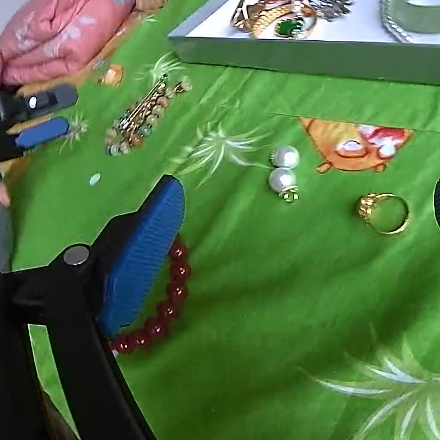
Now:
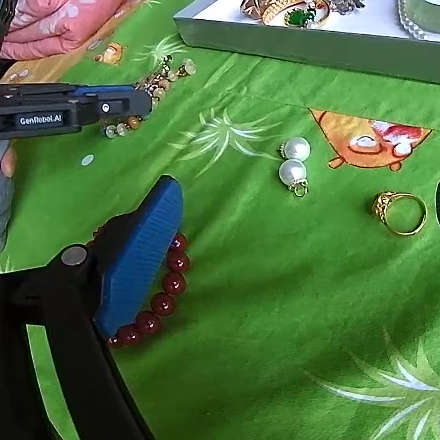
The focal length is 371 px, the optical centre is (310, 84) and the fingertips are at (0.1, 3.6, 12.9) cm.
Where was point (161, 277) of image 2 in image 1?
[164, 285]
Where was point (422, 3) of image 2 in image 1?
[405, 4]
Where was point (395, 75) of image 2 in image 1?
[379, 78]
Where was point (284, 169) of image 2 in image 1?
[273, 177]
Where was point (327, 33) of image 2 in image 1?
[312, 43]
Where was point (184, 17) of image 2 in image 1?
[178, 36]
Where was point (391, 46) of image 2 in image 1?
[375, 50]
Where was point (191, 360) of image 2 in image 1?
[192, 362]
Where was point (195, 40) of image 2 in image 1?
[190, 57]
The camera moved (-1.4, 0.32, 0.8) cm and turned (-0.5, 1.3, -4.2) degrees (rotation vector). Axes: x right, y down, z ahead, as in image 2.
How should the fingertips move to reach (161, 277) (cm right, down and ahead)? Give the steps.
In image 1: (164, 285)
Lens distortion: too large to triangulate
Estimated depth: about 15.5 cm
Right of the camera: about -7.4 cm
Down from the camera: about 9.6 cm
Offset = (right, down, depth) - fingertips = (-7.4, 9.6, 15.5) - (0.1, 3.6, 12.9) = (-7.5, 6.0, 2.6) cm
If I closed now, would that point be between the fingertips? no
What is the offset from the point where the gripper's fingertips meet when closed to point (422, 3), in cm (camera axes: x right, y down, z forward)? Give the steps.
In image 1: (405, 4)
Lens distortion: too large to triangulate
Estimated depth: about 25.1 cm
Right of the camera: about 8.0 cm
Down from the camera: about -5.8 cm
Offset = (right, down, depth) - fingertips = (8.0, -5.8, 25.1) - (0.1, 3.6, 12.9) = (7.9, -9.4, 12.2) cm
If I closed now, would that point be between the fingertips? no
